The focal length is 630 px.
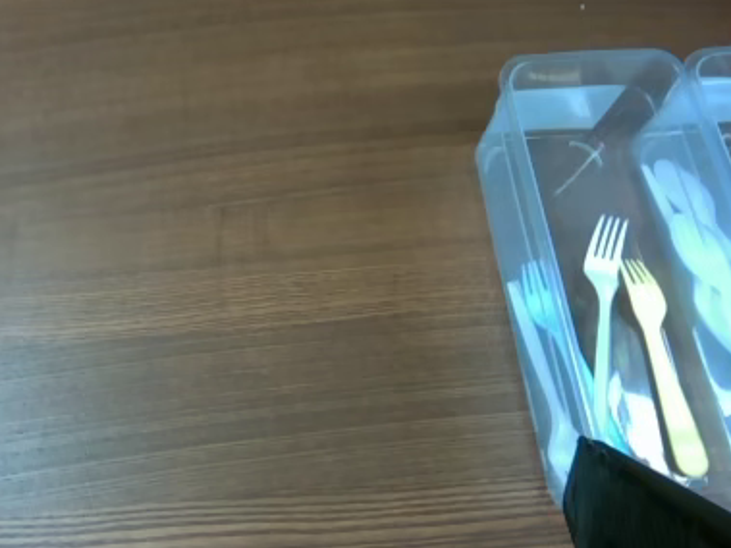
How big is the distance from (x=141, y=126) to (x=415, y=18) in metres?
0.27

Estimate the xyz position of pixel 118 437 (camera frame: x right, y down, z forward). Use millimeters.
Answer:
(-174, 115, 426)

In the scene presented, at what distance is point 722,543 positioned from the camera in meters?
0.07

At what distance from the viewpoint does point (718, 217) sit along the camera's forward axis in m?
0.48

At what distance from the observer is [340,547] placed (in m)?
0.42

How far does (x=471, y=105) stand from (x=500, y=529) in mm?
340

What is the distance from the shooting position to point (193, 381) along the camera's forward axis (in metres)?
0.45

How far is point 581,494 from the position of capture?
0.324 ft

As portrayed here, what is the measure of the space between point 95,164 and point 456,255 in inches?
11.96

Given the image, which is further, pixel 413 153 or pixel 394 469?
pixel 413 153

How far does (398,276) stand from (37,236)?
0.29 metres

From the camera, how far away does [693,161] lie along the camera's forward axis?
1.627 feet

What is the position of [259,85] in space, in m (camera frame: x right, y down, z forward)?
(-0.094, -0.166, 0.539)

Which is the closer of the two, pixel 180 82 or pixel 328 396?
pixel 328 396

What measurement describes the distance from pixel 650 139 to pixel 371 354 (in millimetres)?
288

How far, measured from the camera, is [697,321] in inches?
19.85

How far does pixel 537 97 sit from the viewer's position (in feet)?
1.63

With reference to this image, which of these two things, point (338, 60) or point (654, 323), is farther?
point (338, 60)

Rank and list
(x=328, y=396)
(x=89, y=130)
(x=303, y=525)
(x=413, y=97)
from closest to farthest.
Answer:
(x=303, y=525), (x=328, y=396), (x=89, y=130), (x=413, y=97)

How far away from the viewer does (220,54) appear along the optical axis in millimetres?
544

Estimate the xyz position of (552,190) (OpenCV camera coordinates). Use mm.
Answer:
(151, -70, 540)

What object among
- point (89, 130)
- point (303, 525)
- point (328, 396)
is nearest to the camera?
point (303, 525)

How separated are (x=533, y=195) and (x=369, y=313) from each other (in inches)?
5.67
